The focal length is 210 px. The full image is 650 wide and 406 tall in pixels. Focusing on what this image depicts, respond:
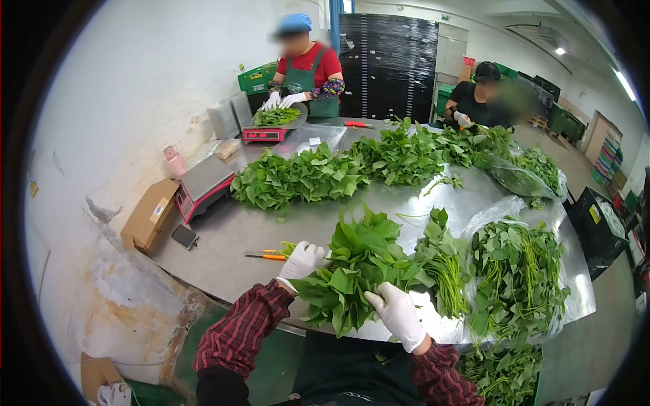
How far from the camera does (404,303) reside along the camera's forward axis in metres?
0.306

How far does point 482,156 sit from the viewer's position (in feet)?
3.037

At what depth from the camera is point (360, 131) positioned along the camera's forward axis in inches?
47.57

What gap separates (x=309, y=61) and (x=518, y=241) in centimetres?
143.8

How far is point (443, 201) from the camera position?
80.4 centimetres

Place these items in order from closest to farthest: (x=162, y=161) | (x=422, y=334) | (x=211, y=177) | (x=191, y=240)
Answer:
(x=422, y=334) < (x=191, y=240) < (x=211, y=177) < (x=162, y=161)

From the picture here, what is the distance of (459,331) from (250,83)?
6.875 feet

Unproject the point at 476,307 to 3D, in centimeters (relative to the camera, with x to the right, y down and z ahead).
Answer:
(38.7, 27.3, 46.9)

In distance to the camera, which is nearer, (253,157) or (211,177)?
(211,177)

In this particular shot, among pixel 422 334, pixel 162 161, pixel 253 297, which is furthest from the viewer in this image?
pixel 162 161

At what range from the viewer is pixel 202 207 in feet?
2.488

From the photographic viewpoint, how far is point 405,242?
677mm

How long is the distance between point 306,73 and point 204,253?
1.176 metres

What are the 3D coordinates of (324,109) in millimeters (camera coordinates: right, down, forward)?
(-136, -731, 1326)

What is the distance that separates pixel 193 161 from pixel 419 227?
4.514ft

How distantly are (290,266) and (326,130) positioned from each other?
103.3 centimetres

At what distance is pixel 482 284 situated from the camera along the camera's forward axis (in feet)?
1.690

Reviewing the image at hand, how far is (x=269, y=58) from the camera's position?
1.613 meters

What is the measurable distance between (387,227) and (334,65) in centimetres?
115.7

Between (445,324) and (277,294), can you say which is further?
(445,324)

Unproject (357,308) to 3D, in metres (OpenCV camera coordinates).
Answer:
(0.024, 0.167, 0.337)

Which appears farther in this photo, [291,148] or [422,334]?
[291,148]

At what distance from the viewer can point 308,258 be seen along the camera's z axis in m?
0.407
